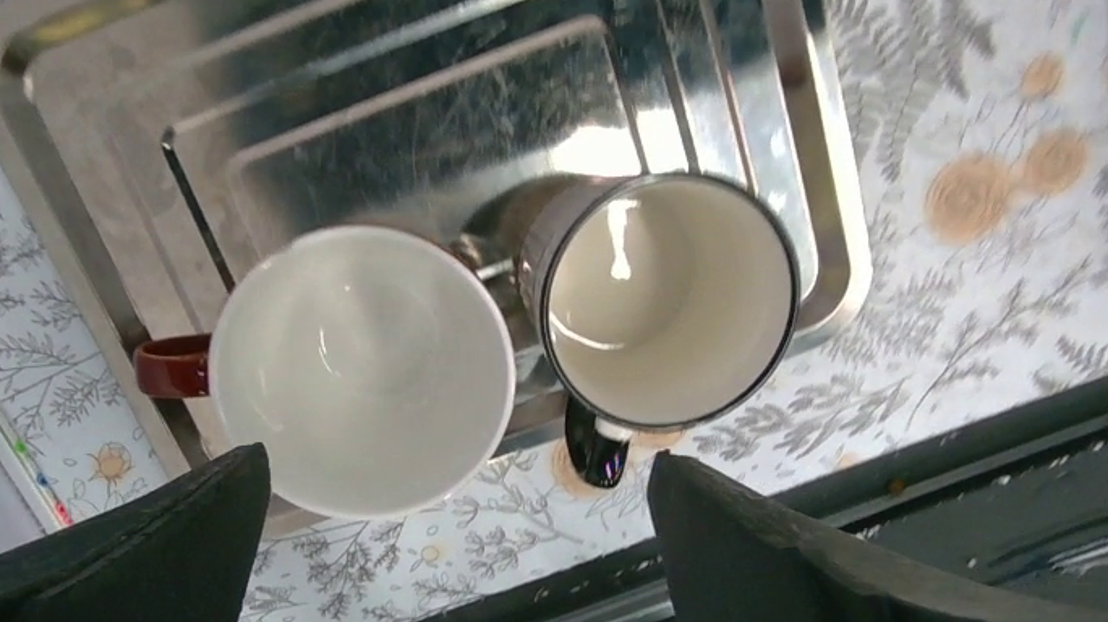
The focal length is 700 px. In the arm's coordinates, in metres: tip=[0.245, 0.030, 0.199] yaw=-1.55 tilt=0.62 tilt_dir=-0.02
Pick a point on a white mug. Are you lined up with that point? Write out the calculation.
White mug: pixel (349, 365)
Spot straight below the gripper: (455, 351)
Offset right in the image ≈ -0.047 m
Offset up in the image ≈ -0.014 m
Image right, in the arm's axes = (cos(yaw), sin(yaw)) = (cos(-1.55), sin(-1.55)) = (0.021, -1.000)
Image up, in the arm's axes = (-sin(yaw), cos(yaw)) = (1.000, 0.021)
Move = offset right × image right + offset up × image up = -0.047 × (0.021, -1.000) + (-0.014) × (1.000, 0.021) = (-0.015, 0.047) m
Target = tip + move = (0.245, 0.030) + (-0.015, 0.047) = (0.230, 0.077) m
Length of the move = √((-0.015)² + 0.047²) = 0.049 m
Lined up (within 0.02 m)? 0.049 ≥ 0.02, so no
